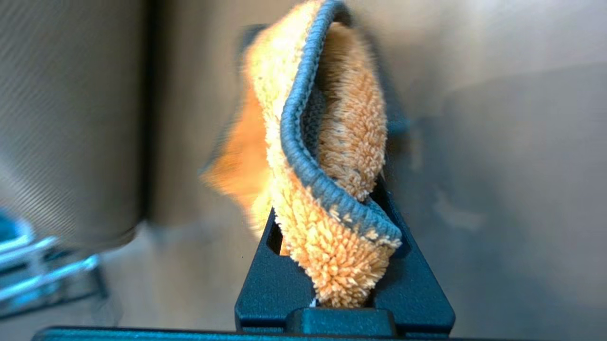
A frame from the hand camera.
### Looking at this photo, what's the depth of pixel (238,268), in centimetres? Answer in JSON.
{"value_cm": 26.3}

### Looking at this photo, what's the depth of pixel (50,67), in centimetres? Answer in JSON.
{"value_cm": 22.7}

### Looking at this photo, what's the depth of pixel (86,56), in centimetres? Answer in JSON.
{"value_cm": 23.5}

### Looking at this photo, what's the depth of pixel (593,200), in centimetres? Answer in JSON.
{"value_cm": 8.5}

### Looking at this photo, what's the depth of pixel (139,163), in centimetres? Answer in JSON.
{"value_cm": 34.8}

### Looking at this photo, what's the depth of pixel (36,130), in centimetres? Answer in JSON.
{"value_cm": 25.6}

